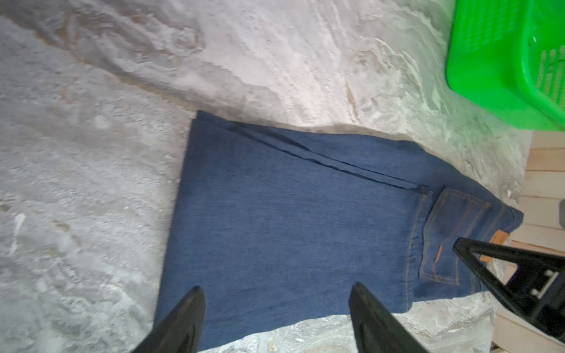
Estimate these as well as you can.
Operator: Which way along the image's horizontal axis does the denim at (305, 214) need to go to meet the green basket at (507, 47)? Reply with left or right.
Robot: right
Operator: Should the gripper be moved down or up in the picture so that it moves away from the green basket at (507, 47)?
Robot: down
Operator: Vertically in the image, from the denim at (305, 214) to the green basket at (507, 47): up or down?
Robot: up
